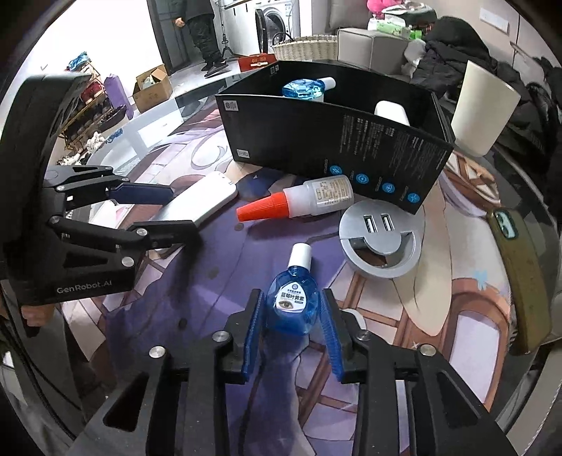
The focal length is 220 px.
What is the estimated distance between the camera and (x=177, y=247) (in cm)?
15.4

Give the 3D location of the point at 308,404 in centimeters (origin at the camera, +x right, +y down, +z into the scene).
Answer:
(1.0, 9.4, 10.0)

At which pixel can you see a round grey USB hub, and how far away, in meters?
(380,239), 0.129 meters

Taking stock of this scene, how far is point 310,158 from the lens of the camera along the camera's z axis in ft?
0.519

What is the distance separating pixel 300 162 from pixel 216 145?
0.113 metres

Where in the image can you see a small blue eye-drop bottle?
(293, 301)

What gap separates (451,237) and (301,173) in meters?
0.141

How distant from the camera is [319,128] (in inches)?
5.17

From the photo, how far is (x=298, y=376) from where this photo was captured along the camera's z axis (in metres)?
0.109

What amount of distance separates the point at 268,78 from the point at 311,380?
0.265 m

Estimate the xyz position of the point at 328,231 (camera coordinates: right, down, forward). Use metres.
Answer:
(0.027, -0.009, 0.154)

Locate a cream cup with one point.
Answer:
(481, 108)

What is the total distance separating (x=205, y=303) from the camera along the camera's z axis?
132mm

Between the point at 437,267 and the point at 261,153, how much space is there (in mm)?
171

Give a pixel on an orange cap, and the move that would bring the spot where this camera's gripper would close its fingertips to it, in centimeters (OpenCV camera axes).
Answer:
(265, 208), offset (-1.9, -6.1, 1.7)

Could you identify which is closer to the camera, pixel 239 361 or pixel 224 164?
pixel 239 361

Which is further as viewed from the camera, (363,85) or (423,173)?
(363,85)

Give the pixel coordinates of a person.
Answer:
(200, 27)

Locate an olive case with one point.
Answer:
(519, 274)

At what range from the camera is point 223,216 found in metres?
0.165

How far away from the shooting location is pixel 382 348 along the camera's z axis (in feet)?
0.226

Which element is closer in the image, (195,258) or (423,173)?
(423,173)

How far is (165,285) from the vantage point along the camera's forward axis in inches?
5.47
